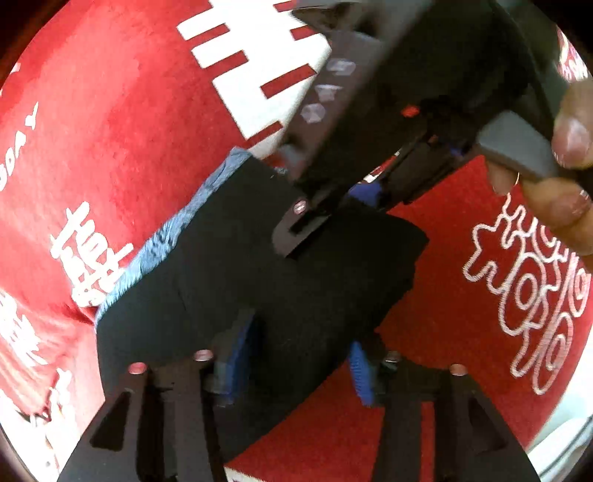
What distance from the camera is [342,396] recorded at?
0.13 metres

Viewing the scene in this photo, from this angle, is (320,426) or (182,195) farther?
(182,195)

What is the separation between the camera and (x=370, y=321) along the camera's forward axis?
0.332ft

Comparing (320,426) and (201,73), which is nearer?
(320,426)

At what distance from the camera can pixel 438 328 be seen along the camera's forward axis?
130mm

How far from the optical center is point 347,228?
0.381 ft

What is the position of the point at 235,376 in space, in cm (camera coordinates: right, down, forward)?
(-2.2, 4.3, 6.8)

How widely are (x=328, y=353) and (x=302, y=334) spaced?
0.049 feet

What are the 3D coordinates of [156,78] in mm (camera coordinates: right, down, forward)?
(-157, -189, 160)

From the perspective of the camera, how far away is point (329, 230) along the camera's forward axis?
11.7 cm

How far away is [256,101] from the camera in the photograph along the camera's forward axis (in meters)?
0.22

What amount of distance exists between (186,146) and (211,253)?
153mm

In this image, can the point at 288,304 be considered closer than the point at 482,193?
Yes

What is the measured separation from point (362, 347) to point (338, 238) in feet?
0.18

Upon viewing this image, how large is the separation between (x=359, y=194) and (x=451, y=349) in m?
0.12

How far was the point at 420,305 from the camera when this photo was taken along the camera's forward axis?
0.14 m

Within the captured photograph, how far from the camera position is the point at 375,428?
0.11 meters
